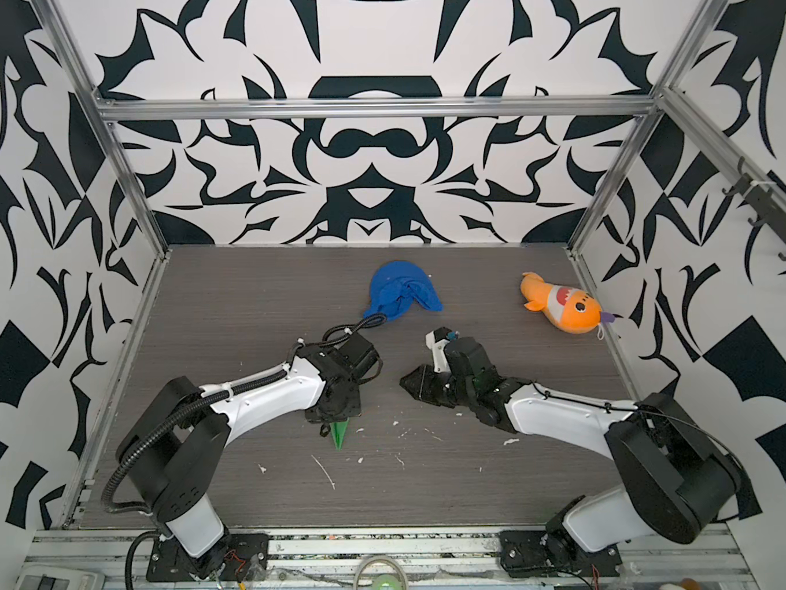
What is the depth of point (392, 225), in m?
1.243
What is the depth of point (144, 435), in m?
0.474
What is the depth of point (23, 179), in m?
0.762
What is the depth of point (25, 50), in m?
0.773
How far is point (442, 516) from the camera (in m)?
0.805
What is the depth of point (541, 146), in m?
1.057
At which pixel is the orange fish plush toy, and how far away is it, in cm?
(573, 310), 99.8 cm
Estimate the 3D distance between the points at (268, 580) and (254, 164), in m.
0.881
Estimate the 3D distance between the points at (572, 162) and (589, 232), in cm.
23.0
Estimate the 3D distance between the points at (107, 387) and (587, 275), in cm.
129.3
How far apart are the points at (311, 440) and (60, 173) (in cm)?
73.7
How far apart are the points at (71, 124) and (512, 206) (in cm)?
106.4
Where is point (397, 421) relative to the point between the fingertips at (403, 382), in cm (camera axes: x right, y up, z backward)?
-1.2, -8.4, -0.8
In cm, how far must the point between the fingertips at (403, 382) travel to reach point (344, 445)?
17.2
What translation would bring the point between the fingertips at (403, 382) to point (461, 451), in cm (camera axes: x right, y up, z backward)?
11.2, -13.1, 3.1
